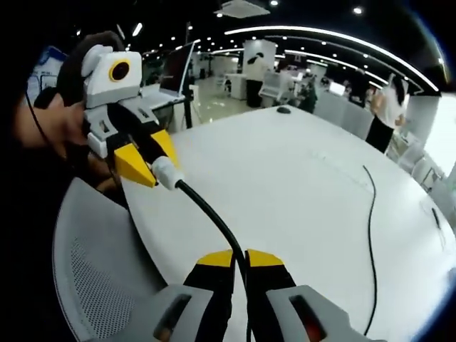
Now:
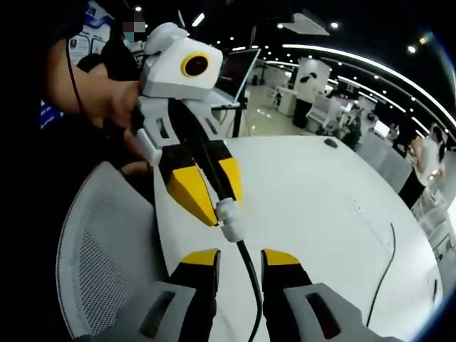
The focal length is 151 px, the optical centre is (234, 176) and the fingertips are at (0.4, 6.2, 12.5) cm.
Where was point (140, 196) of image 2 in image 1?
[113, 203]
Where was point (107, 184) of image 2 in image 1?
[83, 195]
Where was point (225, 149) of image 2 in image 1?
[156, 126]
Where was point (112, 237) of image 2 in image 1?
[97, 242]
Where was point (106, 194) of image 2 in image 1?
[84, 203]
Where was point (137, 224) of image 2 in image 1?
[116, 226]
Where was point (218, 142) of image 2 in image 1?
[150, 123]
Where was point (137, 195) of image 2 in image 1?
[111, 202]
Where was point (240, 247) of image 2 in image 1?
[185, 190]
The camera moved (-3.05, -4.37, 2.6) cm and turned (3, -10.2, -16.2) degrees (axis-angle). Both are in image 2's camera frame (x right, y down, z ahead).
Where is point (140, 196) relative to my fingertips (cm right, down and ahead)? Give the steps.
In image 1: (113, 203)
Lens distortion: too large to triangulate
Depth ≈ 28.7 cm
Right of the camera ≈ -21.2 cm
Down from the camera ≈ 4.3 cm
From the fingertips = (right, down, depth) - fingertips = (-21.2, 4.3, 28.7) - (0.4, 6.2, 12.5) = (-21.6, -1.9, 16.2) cm
Between the fingers? no
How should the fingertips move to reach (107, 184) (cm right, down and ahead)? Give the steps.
In image 1: (83, 195)
Lens distortion: too large to triangulate
Depth ≈ 19.3 cm
Right of the camera ≈ -22.1 cm
Down from the camera ≈ 1.2 cm
From the fingertips = (right, down, depth) - fingertips = (-22.1, 1.2, 19.3) - (0.4, 6.2, 12.5) = (-22.5, -5.0, 6.8) cm
Between the fingers? no
